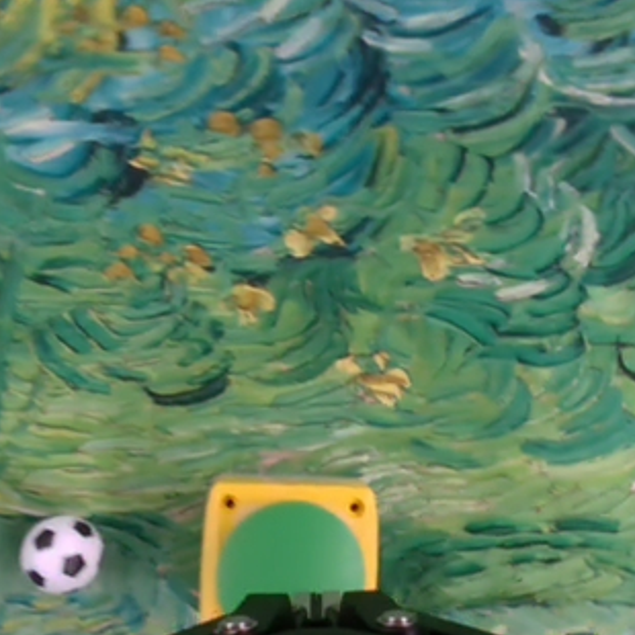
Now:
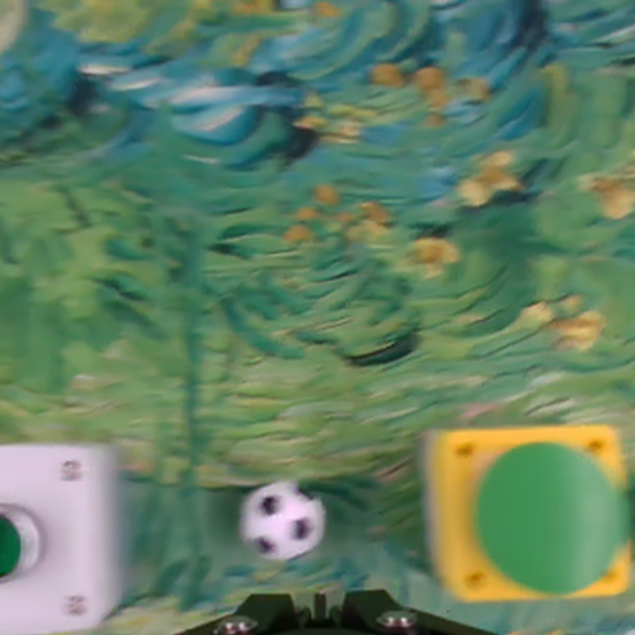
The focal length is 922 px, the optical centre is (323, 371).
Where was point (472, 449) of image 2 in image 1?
[234, 502]
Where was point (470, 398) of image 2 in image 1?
[271, 444]
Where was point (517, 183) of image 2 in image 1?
[339, 238]
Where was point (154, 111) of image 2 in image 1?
out of view
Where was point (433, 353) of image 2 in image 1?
[239, 398]
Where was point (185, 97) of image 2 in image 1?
[20, 128]
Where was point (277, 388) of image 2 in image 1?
[80, 420]
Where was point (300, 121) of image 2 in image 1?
[132, 160]
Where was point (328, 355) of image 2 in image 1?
[135, 392]
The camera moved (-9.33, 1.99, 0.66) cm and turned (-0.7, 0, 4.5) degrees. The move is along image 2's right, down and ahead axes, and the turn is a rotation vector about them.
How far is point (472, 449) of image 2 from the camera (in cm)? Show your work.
In image 1: (234, 502)
Lens distortion: small
Without the rotation = (234, 502) rotated by (0.7, 0, -4.5) degrees = (244, 497)
Disparity in x = 244 - 472 = -228 px
Pixels from centre = 244 - 323 = -79 px
Depth = (focal length × move right - pixels from centre × move ahead) / disparity = (922 × (-9.33) - (-79) × 0.66) / (-228) = (-8602.26 - (-52.14)) / (-228) = -8550.12 / (-228) = 37.5 cm
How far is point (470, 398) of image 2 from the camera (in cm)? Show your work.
In image 1: (271, 444)
Lens distortion: small
Without the rotation = (271, 444) rotated by (0.7, 0, -4.5) degrees = (276, 437)
Disparity in x = 276 - 470 = -194 px
Pixels from centre = 276 - 323 = -47 px
Depth = (focal length × move right - pixels from centre × move ahead) / disparity = (922 × (-9.33) - (-47) × 0.66) / (-194) = (-8602.26 - (-31.02)) / (-194) = -8571.24 / (-194) = 44.2 cm
